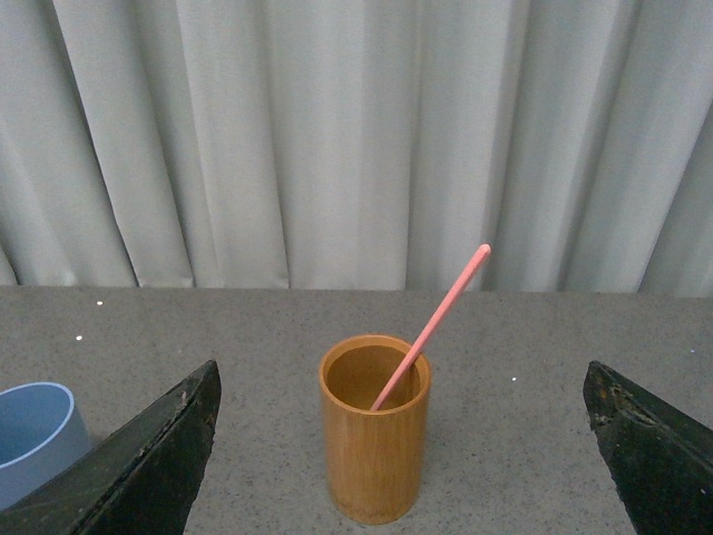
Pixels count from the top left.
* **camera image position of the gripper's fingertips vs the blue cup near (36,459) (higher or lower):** Higher
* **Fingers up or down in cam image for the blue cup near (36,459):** Down
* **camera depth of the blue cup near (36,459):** 290 millimetres
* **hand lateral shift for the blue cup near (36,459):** Left 220 millimetres
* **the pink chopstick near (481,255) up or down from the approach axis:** Down
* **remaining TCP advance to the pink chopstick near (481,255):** 186 millimetres
